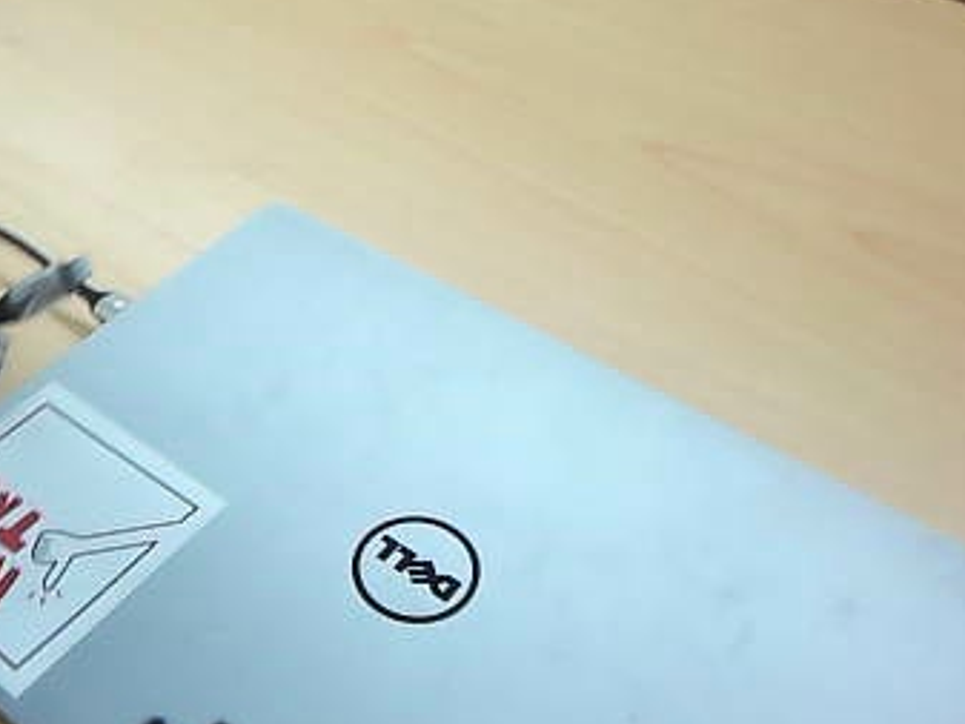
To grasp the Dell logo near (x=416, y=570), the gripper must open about 4.0 centimeters.
